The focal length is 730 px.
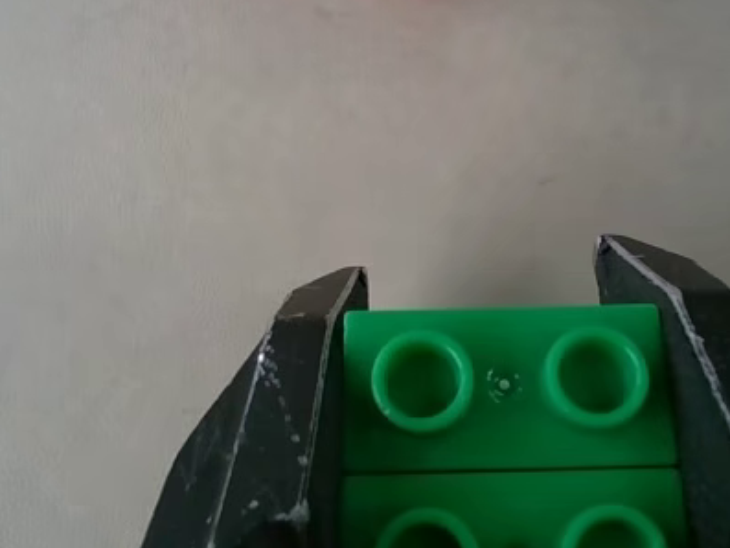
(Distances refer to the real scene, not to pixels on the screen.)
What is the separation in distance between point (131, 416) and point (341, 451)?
0.059 meters

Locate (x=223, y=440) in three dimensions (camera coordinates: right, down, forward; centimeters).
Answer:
(-1.2, 1.5, 6.6)

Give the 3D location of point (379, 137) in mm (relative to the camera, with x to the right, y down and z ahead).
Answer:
(3, -26, 135)

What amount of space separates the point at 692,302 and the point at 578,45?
0.084 meters

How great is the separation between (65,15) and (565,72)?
0.100 meters

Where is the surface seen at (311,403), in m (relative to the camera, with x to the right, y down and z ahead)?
(-0.005, 0.012, 0.067)

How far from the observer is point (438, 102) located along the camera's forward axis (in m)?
0.137

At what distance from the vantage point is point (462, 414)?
0.071 m

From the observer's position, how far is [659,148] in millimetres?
132

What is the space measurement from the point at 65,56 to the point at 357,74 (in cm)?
5.7

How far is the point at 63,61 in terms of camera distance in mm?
142

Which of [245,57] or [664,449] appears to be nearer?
[664,449]

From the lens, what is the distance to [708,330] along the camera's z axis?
0.069 m

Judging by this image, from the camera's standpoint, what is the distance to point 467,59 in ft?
0.460

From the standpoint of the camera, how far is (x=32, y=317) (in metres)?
0.125

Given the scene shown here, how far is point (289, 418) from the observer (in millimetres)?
66

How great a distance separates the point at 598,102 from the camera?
0.446 feet

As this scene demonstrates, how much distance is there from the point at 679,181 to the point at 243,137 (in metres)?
0.081

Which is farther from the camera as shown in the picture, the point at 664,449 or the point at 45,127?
the point at 45,127
